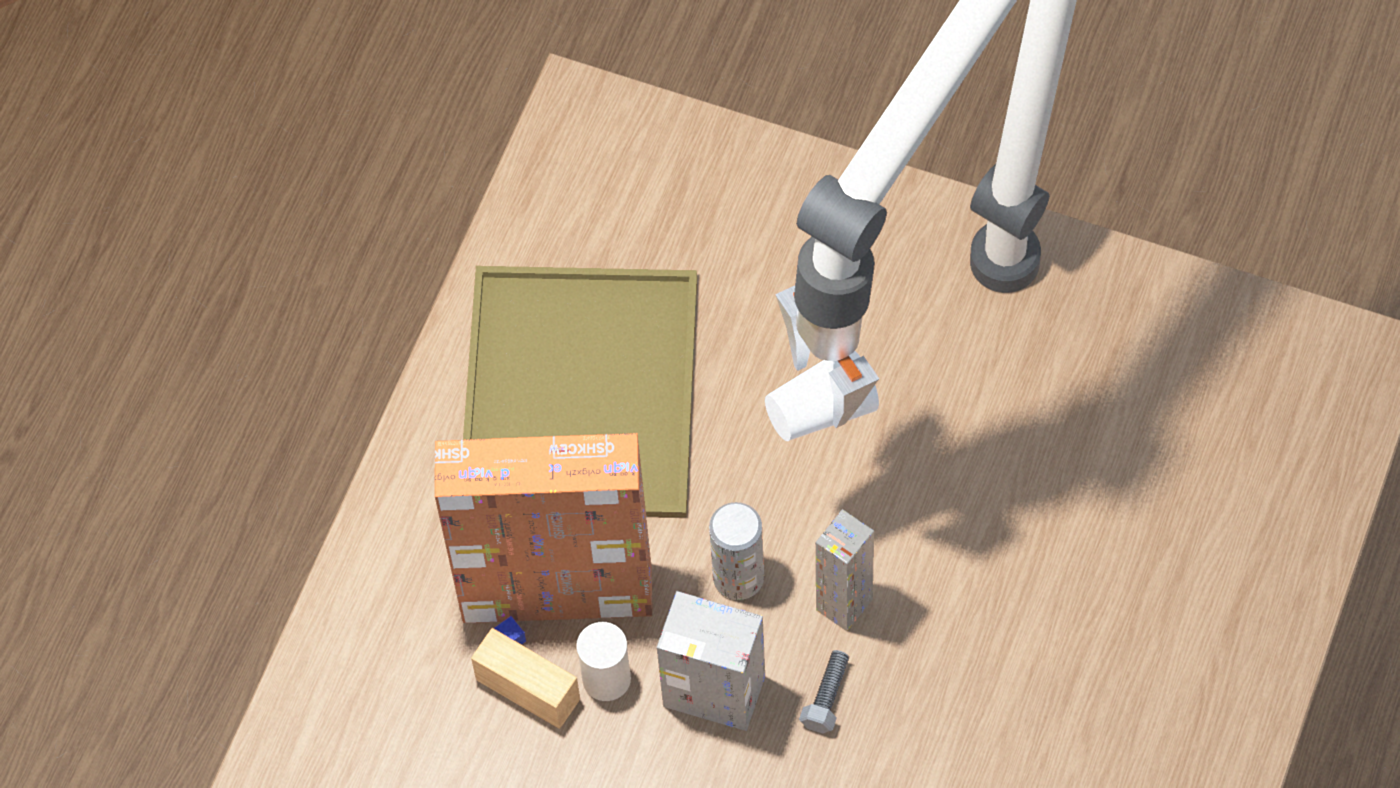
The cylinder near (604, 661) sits 3.86 m from the camera.
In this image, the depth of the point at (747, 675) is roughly 3.81 m.
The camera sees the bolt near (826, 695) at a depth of 3.91 m.
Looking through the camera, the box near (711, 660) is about 3.78 m away.
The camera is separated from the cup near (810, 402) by 3.77 m.
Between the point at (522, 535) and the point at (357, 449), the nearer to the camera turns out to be the point at (522, 535).
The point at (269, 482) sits 4.88 m from the camera.
